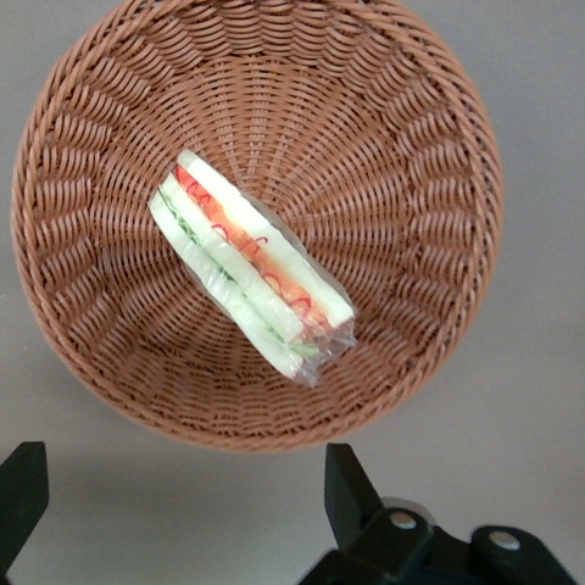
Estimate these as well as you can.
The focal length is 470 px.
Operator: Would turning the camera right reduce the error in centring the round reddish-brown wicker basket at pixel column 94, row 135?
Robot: No.
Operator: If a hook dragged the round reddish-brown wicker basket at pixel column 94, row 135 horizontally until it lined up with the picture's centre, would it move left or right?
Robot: Right.
